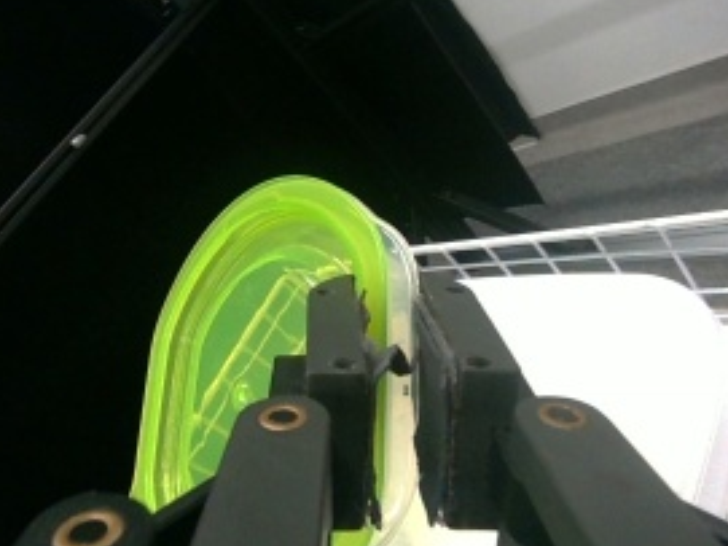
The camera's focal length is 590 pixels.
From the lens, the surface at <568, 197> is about 1.61 meters away.
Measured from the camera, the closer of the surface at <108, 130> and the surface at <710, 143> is the surface at <108, 130>.
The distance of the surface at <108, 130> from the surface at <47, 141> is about 0.11 meters.
